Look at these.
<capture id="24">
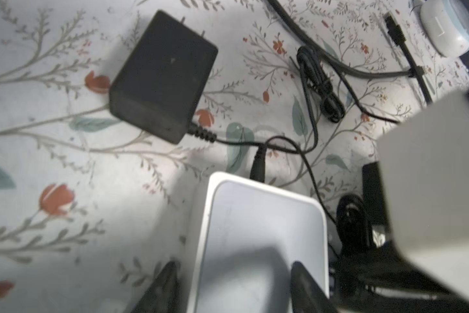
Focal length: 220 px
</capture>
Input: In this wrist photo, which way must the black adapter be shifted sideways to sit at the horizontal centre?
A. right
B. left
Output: A
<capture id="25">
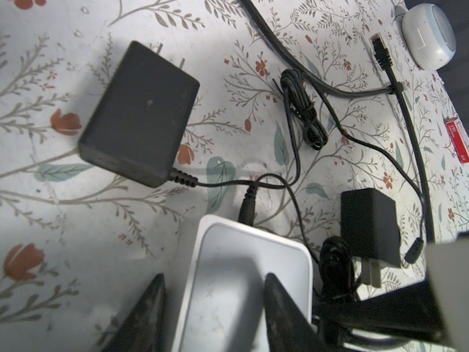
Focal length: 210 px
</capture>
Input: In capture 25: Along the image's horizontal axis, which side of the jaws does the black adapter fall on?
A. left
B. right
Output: A
